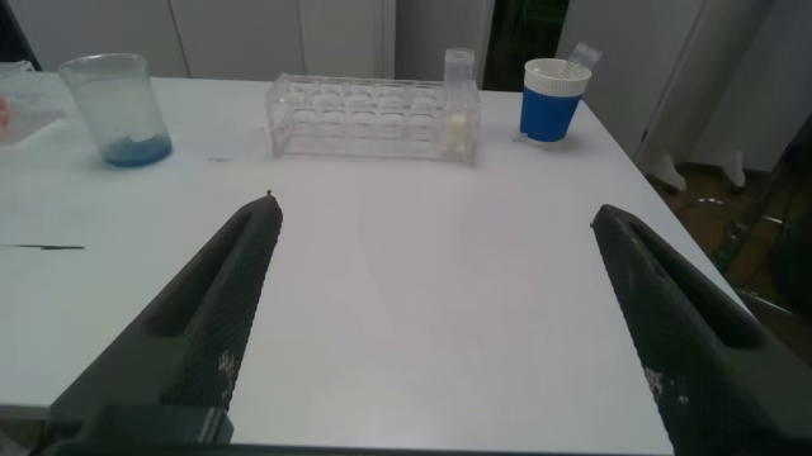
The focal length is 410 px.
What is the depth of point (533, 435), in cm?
24.4
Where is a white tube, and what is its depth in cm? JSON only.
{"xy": [458, 108], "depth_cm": 45.4}
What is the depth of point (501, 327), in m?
0.30
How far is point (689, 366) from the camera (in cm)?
7.9
